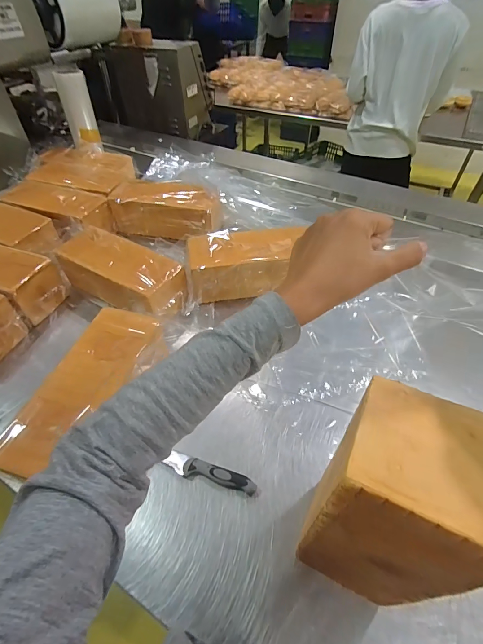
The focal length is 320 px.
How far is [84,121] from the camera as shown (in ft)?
4.024

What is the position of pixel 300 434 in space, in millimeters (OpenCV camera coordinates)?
(120, 227, 655)

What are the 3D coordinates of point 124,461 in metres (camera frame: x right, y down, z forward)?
(-0.087, 0.104, 0.241)

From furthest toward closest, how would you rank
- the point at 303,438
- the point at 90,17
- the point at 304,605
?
the point at 90,17 → the point at 303,438 → the point at 304,605

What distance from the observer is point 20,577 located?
0.180 metres

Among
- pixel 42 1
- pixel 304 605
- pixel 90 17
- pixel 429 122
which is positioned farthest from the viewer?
pixel 429 122

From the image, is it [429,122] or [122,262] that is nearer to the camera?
[122,262]

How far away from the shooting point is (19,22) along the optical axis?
3.328ft

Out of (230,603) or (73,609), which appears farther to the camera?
(230,603)

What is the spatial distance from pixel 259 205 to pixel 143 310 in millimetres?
616

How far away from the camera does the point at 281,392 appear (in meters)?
0.721

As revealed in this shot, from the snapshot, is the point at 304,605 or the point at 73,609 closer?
the point at 73,609

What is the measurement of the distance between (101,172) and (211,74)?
173.4 cm

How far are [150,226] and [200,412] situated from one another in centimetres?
94.0

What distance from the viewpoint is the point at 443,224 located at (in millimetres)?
1187

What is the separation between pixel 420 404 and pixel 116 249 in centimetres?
77.1

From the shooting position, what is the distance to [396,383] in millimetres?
343

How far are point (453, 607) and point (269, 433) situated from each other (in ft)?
1.206

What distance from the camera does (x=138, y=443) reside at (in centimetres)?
24.5

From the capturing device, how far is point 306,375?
2.429ft

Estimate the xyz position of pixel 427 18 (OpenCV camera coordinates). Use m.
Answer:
(0.751, -1.225, 1.308)

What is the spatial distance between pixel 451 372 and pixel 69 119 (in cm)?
150.5

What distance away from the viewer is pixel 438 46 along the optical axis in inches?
54.08
